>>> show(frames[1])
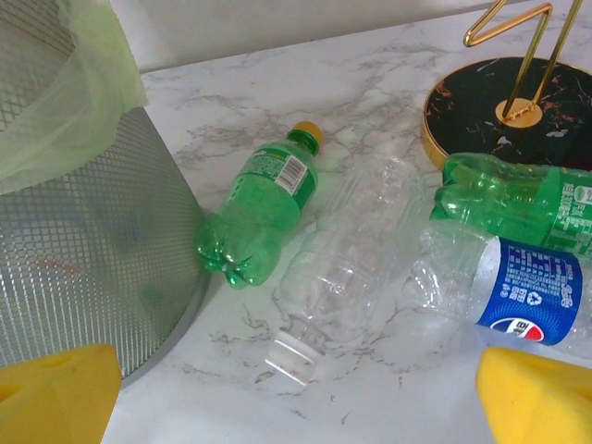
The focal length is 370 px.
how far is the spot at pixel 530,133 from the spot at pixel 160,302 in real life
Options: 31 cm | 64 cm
31 cm
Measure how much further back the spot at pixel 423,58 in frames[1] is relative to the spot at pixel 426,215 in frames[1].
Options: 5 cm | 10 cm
10 cm
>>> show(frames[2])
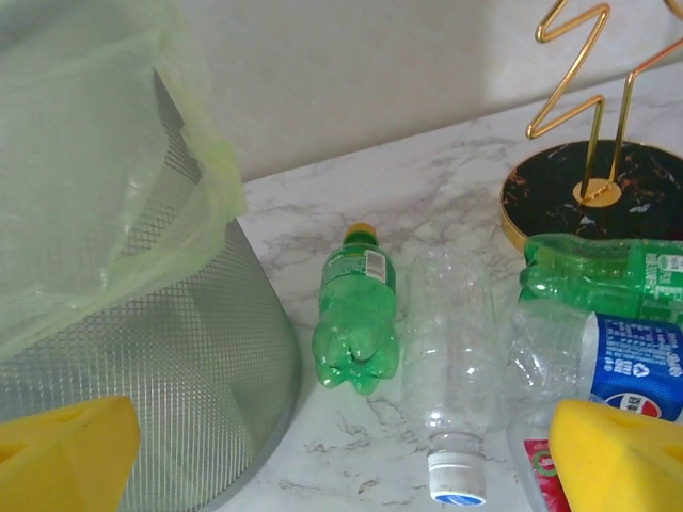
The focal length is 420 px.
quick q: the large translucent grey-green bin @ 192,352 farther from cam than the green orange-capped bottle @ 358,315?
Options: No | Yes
No
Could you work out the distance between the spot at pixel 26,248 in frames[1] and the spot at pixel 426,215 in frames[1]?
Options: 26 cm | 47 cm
26 cm
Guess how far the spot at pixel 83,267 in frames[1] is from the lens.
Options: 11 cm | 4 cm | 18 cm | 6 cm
18 cm
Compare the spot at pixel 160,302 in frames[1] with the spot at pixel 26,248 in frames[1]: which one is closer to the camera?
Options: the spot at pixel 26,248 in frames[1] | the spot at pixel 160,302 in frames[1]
the spot at pixel 26,248 in frames[1]
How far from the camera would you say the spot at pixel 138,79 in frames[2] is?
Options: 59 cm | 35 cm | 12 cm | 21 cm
12 cm
